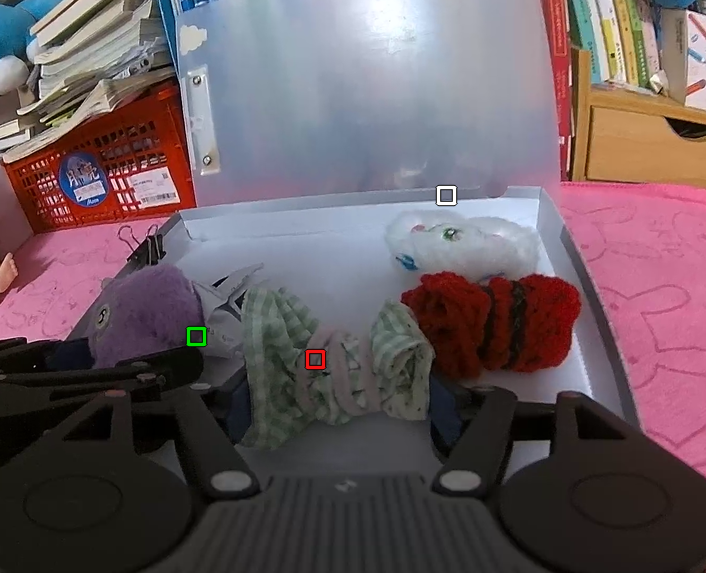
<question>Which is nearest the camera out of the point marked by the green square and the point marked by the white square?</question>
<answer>point marked by the green square</answer>
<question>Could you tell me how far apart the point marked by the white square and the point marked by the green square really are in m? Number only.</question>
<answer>0.195</answer>
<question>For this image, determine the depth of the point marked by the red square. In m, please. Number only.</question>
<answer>0.136</answer>
